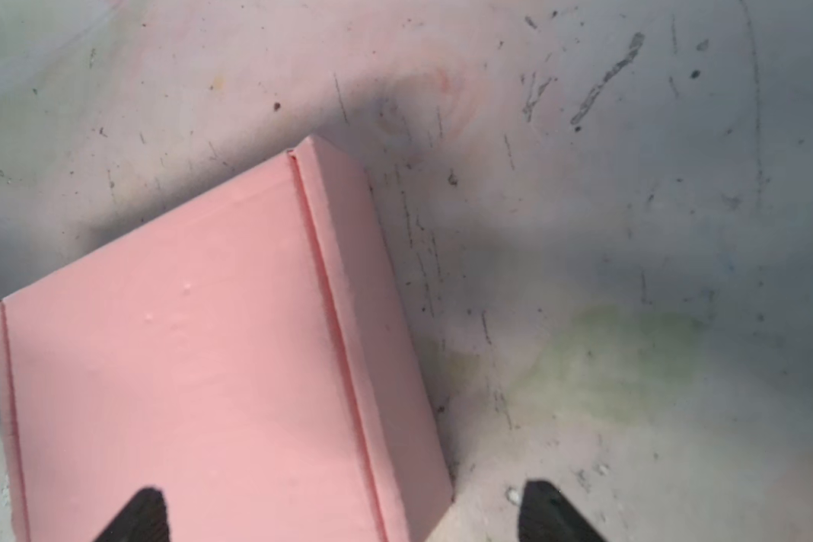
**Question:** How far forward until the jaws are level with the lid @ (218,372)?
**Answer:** 5.6cm

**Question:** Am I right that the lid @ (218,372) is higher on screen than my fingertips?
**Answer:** yes

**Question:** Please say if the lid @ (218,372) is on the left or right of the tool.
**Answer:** left

